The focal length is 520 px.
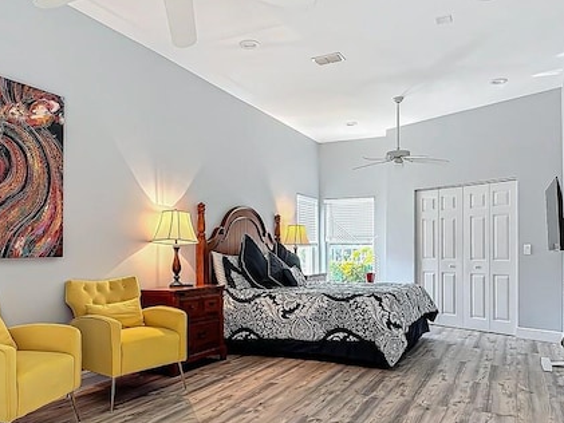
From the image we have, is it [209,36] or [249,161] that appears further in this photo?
[249,161]

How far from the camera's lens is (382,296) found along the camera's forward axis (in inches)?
192

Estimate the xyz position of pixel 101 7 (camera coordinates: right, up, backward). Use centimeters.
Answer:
(-140, 158, -412)

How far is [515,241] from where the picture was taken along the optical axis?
6609 mm

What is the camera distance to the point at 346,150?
28.7 feet

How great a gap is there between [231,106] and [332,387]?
12.0 feet

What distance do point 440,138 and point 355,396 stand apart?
4663 millimetres

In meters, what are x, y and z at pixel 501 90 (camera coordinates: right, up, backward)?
(2.62, 1.44, -6.25)

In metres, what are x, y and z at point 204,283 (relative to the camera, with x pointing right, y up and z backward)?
(-0.84, -0.78, -5.52)

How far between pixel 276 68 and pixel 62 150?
2.46 metres

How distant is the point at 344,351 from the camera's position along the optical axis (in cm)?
482

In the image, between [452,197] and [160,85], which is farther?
[452,197]

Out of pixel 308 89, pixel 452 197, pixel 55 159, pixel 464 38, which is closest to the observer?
pixel 55 159

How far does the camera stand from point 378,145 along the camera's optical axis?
8437 mm

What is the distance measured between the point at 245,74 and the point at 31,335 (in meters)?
3.54

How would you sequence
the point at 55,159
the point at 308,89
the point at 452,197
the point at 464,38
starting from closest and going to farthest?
the point at 55,159, the point at 464,38, the point at 308,89, the point at 452,197

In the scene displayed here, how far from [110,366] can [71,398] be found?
12.0 inches

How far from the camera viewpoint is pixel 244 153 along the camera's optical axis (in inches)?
260

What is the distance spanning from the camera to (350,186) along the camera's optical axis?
8.69m

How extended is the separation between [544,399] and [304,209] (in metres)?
5.06

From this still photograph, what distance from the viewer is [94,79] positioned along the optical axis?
14.2ft

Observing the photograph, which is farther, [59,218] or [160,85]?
[160,85]

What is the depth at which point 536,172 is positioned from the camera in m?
6.40
